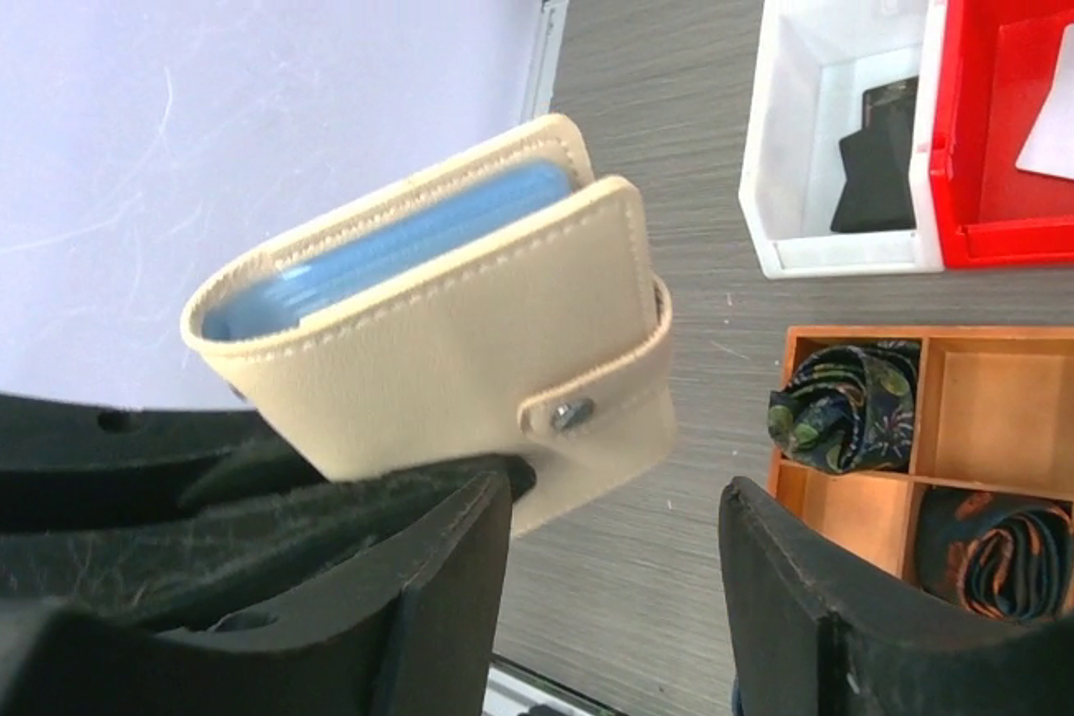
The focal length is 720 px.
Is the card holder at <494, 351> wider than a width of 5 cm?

Yes.

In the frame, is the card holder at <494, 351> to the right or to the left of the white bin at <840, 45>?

Left.

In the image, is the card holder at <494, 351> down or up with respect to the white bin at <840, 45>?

Down.

